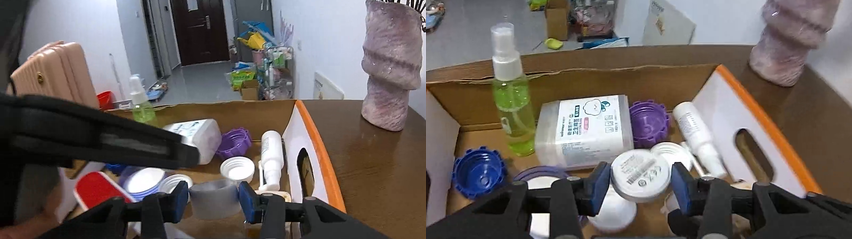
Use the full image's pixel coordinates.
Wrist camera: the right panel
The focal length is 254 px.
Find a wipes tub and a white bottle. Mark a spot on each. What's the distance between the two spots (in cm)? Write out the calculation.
Wipes tub: at (583, 131), depth ~ 20.3 cm
White bottle: at (695, 131), depth ~ 26.1 cm
Offset in the image plane ~ 10.4 cm
Depth offset = 26.1 - 20.3 = 5.8 cm
Total distance = sqrt(offset in the image plane**2 + depth offset**2) = sqrt(10.4**2 + 5.8**2) = 11.9 cm
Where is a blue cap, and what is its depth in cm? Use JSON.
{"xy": [477, 172], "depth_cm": 18.3}
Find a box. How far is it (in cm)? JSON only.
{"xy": [746, 96], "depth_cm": 24.7}
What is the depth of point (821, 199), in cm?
13.5
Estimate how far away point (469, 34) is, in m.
1.820
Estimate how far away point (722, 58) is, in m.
0.463
